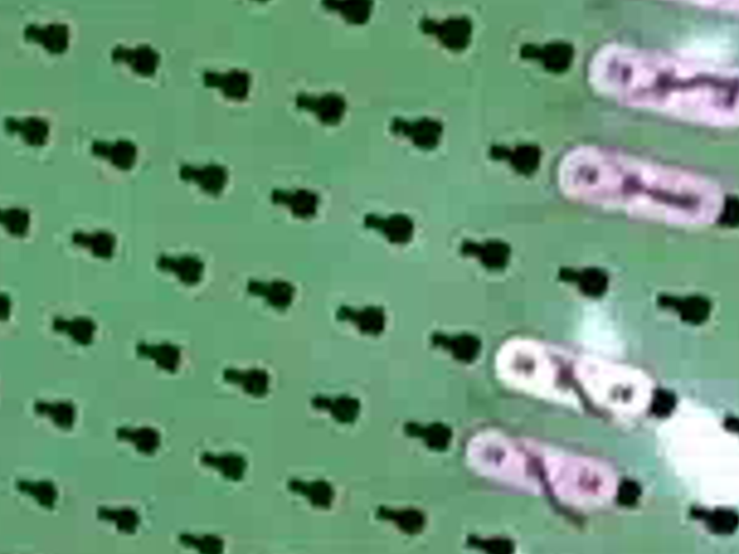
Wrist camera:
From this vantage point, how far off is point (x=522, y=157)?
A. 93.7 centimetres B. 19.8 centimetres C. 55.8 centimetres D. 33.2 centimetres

C. 55.8 centimetres

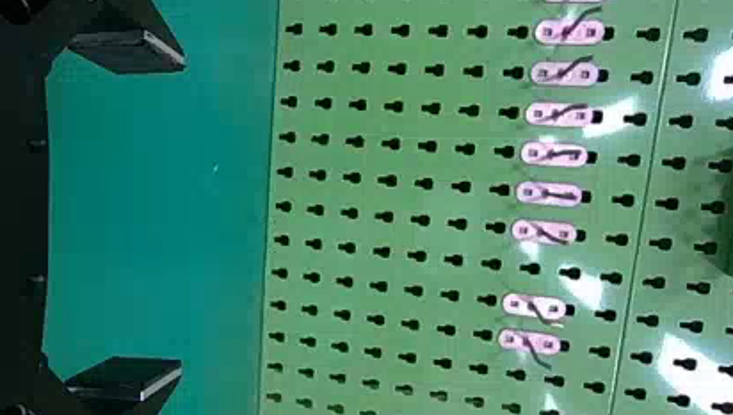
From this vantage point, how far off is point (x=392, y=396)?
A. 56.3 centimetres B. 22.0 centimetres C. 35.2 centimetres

A. 56.3 centimetres

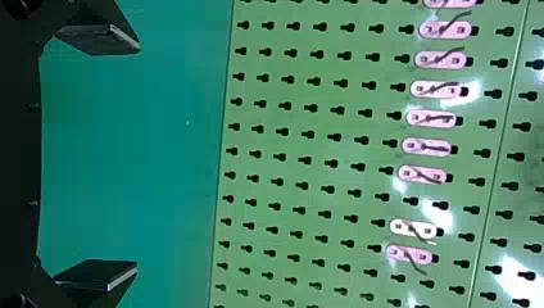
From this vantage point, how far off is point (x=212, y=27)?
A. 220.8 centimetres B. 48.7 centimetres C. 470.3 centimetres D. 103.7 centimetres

B. 48.7 centimetres

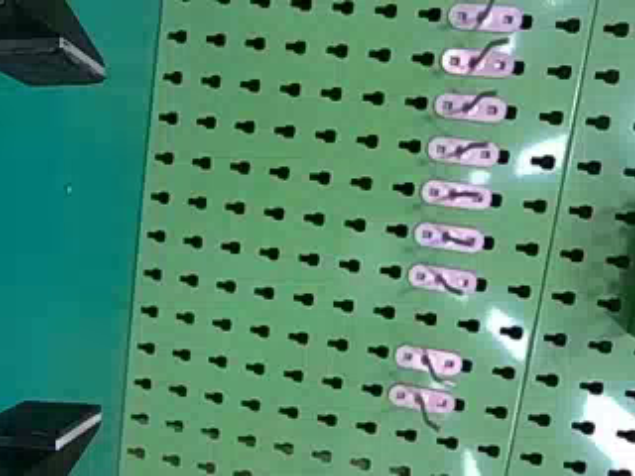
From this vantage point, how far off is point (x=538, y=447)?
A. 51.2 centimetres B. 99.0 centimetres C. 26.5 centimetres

A. 51.2 centimetres

